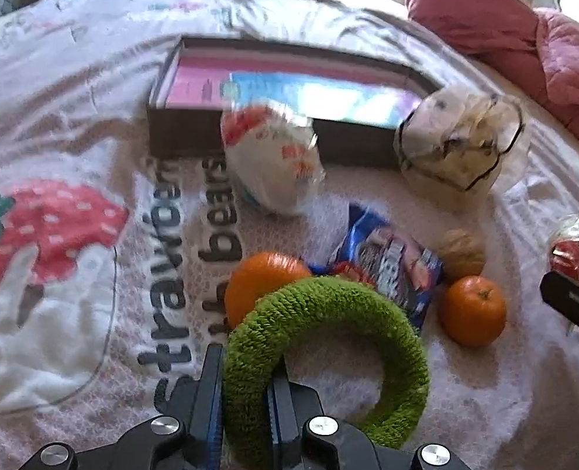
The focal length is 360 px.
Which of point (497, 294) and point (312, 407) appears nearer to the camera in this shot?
point (312, 407)

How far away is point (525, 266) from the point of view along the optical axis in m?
0.222

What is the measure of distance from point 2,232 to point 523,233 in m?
0.359

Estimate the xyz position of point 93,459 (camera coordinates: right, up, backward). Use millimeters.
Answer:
(-43, -50, -60)

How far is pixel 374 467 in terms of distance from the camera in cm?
6.2

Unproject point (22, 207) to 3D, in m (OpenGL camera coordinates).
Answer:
(-0.151, 0.019, -0.165)

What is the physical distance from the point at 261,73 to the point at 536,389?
0.375 meters

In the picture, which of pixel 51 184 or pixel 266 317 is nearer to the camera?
pixel 266 317

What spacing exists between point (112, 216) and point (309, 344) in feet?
0.394

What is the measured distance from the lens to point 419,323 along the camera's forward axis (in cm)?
15.7

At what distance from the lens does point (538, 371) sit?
0.530 ft

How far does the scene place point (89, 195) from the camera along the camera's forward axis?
0.184 metres

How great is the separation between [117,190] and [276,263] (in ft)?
0.372

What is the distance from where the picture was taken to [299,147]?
0.182 meters

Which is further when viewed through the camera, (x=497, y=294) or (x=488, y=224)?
(x=488, y=224)

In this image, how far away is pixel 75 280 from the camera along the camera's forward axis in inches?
5.70

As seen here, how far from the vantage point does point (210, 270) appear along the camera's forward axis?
168 millimetres
